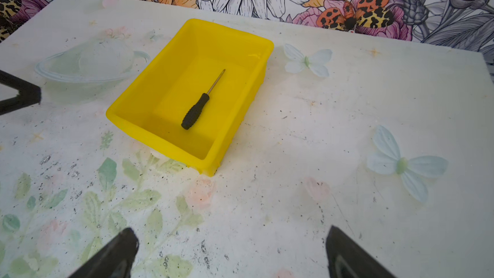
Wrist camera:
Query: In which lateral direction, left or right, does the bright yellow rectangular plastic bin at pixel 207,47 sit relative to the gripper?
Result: left
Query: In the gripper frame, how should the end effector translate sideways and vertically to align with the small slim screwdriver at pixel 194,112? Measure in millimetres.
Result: left: 60, down: 46
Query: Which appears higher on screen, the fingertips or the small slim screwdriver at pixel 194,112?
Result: the small slim screwdriver at pixel 194,112
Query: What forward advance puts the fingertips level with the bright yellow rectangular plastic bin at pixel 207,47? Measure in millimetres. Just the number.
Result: 361
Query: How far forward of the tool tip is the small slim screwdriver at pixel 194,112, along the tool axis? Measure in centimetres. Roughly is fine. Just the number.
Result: 25
